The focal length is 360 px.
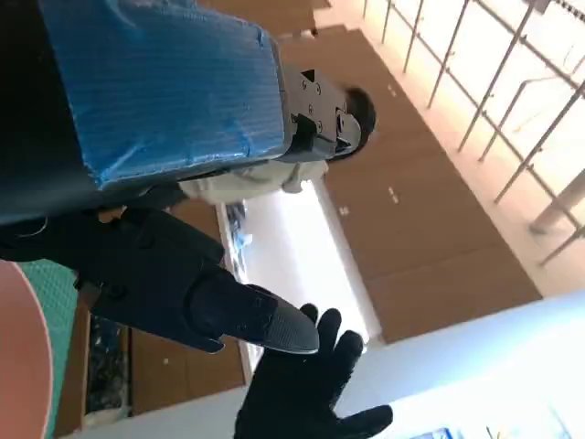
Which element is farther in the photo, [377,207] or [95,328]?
[377,207]

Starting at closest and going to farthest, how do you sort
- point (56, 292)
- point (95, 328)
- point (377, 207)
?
point (56, 292) < point (95, 328) < point (377, 207)

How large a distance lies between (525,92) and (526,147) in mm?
396

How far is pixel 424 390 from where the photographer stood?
100.3 centimetres

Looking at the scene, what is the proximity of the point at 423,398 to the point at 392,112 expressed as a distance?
2275mm

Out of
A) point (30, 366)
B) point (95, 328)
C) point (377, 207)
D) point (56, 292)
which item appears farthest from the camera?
point (377, 207)

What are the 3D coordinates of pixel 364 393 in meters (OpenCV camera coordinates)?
(0.206, 0.486, 1.009)

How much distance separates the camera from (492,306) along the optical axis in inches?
76.88

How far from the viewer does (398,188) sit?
2.41 metres

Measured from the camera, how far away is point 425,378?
102.3cm

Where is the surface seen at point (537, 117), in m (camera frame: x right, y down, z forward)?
(1.810, -0.766, 2.604)

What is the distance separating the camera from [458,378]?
1.02 meters

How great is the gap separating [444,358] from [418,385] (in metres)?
0.12

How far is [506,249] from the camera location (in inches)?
83.91

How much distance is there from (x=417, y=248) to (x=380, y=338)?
59.8 centimetres

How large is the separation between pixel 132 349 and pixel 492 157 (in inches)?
110.32

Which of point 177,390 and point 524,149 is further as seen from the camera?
point 524,149

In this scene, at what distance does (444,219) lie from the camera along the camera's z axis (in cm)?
226.1

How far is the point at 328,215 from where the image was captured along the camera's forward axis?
2339 mm

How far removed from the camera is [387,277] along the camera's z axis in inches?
82.01

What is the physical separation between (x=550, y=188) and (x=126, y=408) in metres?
2.91

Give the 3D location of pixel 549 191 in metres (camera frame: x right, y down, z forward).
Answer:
(1.787, -0.209, 2.453)

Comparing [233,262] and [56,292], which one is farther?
[233,262]
